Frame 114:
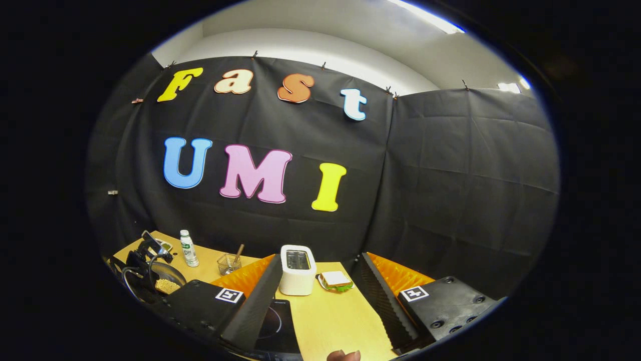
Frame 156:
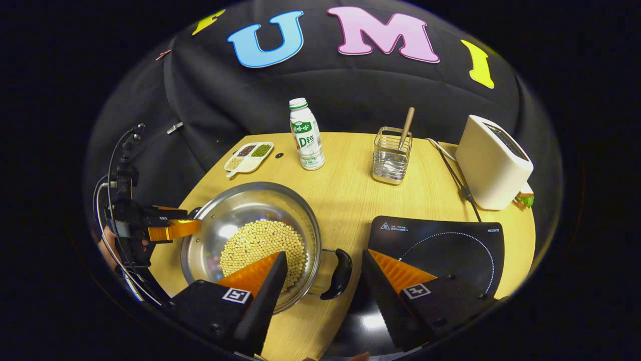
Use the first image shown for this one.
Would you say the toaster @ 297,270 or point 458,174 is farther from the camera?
Point 458,174
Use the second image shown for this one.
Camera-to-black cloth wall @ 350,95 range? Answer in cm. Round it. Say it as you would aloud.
Fifty-two centimetres
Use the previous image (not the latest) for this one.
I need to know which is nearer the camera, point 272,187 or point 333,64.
Point 272,187
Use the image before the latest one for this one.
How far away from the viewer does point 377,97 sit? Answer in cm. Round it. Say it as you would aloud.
One hundred eight centimetres
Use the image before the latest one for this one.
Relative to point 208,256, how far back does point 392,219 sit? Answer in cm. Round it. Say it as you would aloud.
Thirty-seven centimetres
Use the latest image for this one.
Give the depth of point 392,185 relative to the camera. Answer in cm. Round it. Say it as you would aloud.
Thirty-five centimetres
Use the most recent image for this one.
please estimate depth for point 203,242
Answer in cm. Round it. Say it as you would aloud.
Twenty-three centimetres
